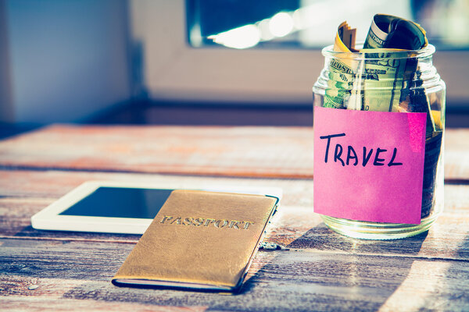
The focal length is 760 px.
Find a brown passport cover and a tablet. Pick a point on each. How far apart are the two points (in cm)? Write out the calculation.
Brown passport cover: at (199, 241), depth ≈ 53.4 cm
Tablet: at (118, 207), depth ≈ 62.3 cm
Offset in the image plane ≈ 7.3 cm
Depth offset = 62.3 − 53.4 = 8.9 cm
Total distance = √(offset in the image plane² + depth offset²) = √(7.3² + 8.9²) = 11.5 cm
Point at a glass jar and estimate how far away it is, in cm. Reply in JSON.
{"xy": [389, 96], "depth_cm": 53.8}
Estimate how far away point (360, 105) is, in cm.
54.2
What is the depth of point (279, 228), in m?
0.595
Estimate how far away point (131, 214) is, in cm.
60.6
